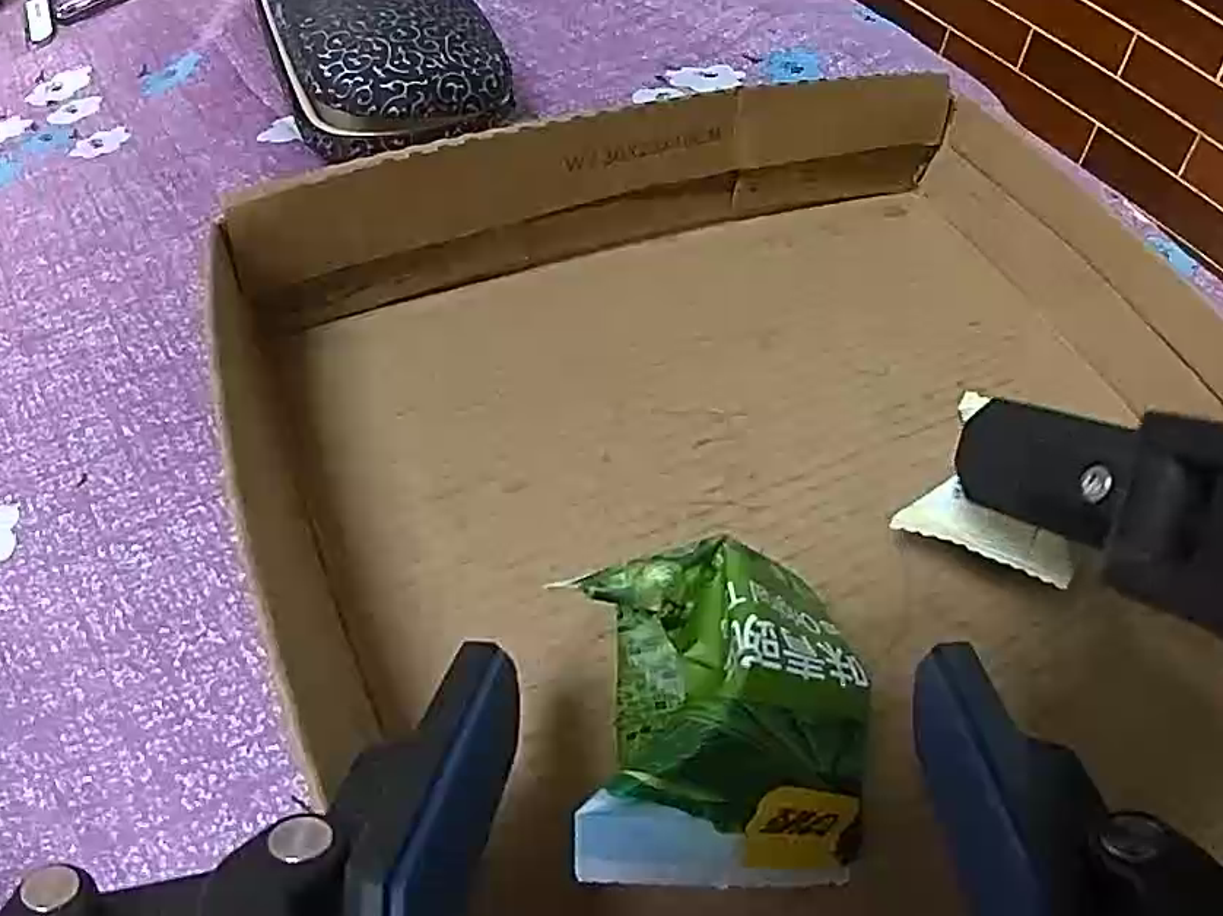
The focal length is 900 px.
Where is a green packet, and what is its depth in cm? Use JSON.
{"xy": [743, 699], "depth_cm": 11.1}
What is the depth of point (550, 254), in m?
0.212
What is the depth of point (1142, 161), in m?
0.763
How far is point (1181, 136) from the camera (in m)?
0.719
